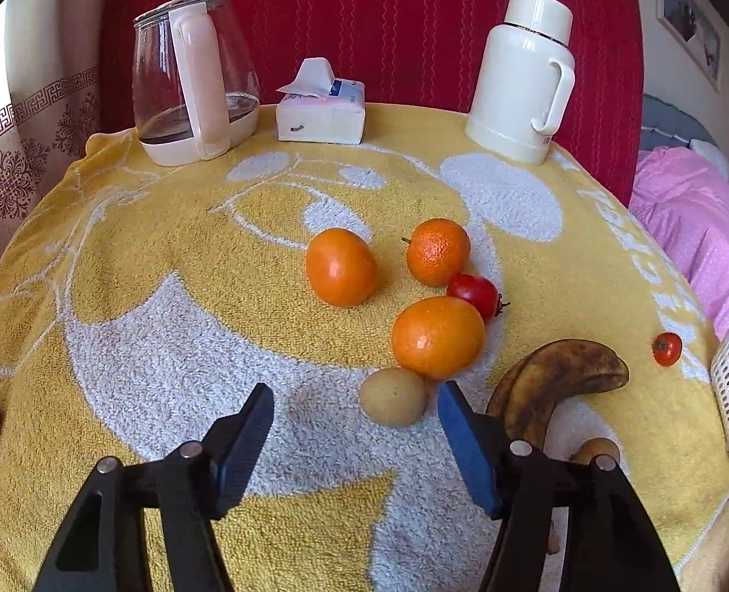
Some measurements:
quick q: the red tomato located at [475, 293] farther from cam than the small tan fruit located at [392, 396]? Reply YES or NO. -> YES
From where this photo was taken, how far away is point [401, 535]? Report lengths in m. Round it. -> 0.10
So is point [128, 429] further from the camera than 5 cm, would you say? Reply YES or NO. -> YES
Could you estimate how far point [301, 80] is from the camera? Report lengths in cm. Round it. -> 31
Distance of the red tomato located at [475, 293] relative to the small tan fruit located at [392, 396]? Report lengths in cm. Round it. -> 7
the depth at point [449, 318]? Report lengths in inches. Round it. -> 5
